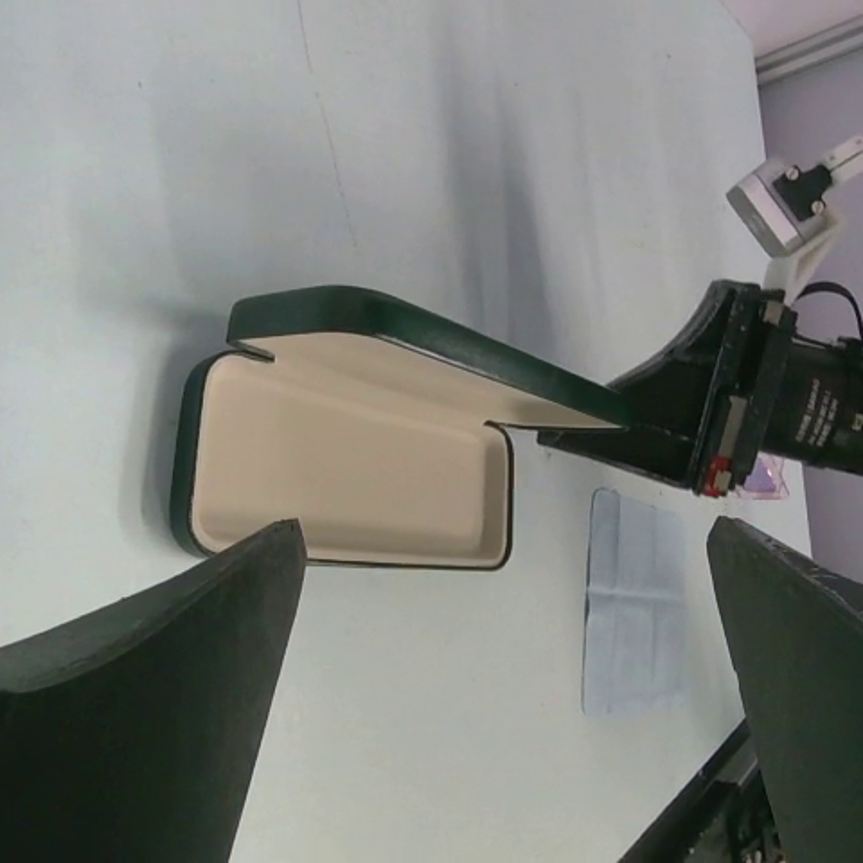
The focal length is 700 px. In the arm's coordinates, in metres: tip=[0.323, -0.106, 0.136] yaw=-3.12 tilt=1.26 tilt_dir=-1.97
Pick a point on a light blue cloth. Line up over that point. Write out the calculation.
Light blue cloth: pixel (635, 594)
Spot straight below the gripper: (208, 534)
Error right in the image ≈ 0.305 m
Error up in the image ≈ -0.031 m
Image right, in the arm's axes = (cos(yaw), sin(yaw)) = (cos(-3.12), sin(-3.12)) = (-1.000, -0.022)
Image up, in the arm's axes = (-sin(yaw), cos(yaw)) = (0.022, -1.000)
Move = error right × image right + error up × image up = 0.305 × (-1.000, -0.022) + (-0.031) × (0.022, -1.000) = (-0.306, 0.024) m
New position = tip + move = (0.323, -0.106) + (-0.306, 0.024) = (0.017, -0.082) m
Length of the move = √((-0.306)² + 0.024²) = 0.307 m
Lined up to begin with (within 0.02 m)? 0.307 ≥ 0.02, so no
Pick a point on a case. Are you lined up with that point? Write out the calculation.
Case: pixel (355, 412)
Spot straight below the gripper: (208, 534)
Error right in the image ≈ 0.061 m
Error up in the image ≈ 0.051 m
Image right, in the arm's axes = (cos(yaw), sin(yaw)) = (cos(-3.12), sin(-3.12)) = (-1.000, -0.022)
Image up, in the arm's axes = (-sin(yaw), cos(yaw)) = (0.022, -1.000)
Move = error right × image right + error up × image up = 0.061 × (-1.000, -0.022) + 0.051 × (0.022, -1.000) = (-0.060, -0.052) m
New position = tip + move = (0.323, -0.106) + (-0.060, -0.052) = (0.263, -0.158) m
Length of the move = √((-0.060)² + (-0.052)²) = 0.079 m
Lined up (within 0.02 m)? 0.079 ≥ 0.02, so no
